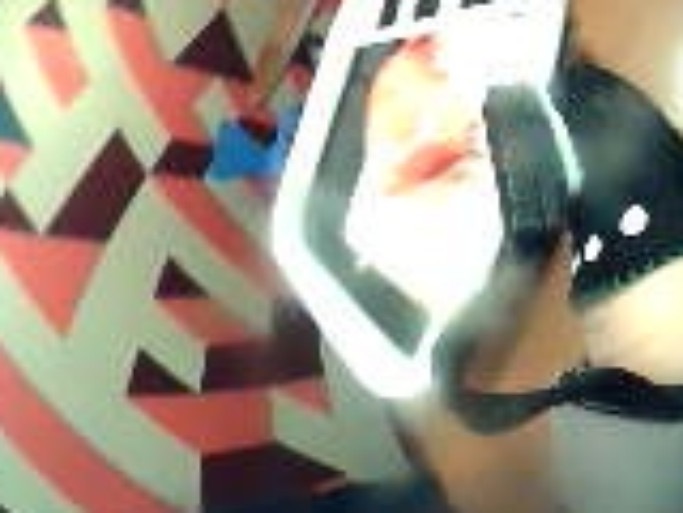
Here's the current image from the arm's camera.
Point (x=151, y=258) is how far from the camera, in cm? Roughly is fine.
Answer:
167 centimetres.
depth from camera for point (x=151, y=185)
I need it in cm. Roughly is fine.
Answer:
193 centimetres.
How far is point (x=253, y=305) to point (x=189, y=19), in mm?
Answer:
2059 millimetres.
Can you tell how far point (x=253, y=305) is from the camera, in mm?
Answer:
1845 millimetres.
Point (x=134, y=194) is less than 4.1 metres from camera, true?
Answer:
Yes.
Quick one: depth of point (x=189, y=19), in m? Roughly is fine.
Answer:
1.90 metres.
